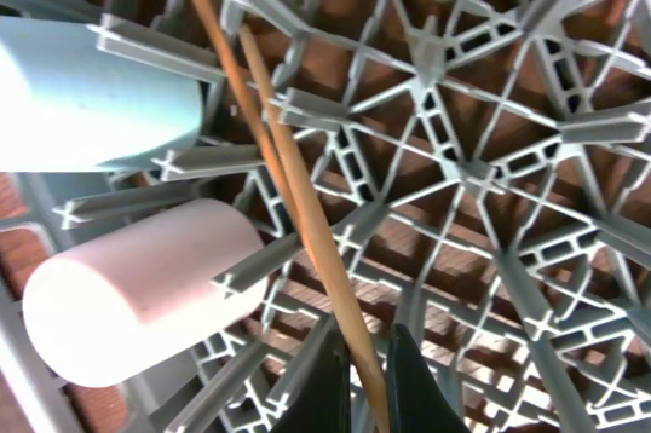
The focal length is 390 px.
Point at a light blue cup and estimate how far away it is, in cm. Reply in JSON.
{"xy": [93, 110], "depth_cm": 15.9}
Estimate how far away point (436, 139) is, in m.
0.20
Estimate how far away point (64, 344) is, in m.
0.15
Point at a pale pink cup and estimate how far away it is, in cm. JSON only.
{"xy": [122, 301], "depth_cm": 14.9}
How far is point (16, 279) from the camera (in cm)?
28.5
